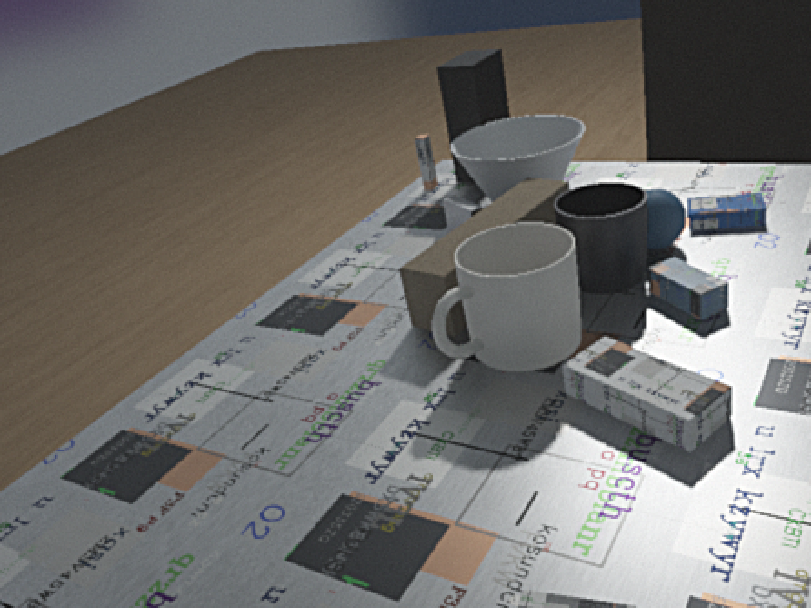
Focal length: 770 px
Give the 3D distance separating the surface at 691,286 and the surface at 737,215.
around 6.5 inches

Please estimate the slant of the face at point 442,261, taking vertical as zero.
around 90 deg

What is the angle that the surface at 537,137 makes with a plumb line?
around 27 deg

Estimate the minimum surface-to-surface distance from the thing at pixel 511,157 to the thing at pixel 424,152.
around 2.6 inches

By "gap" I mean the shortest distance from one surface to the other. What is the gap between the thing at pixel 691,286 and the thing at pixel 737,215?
around 4.1 inches

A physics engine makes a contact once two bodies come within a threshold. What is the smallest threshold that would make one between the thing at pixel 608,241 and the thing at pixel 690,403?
around 4.2 inches

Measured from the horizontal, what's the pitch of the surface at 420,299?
around 90 deg

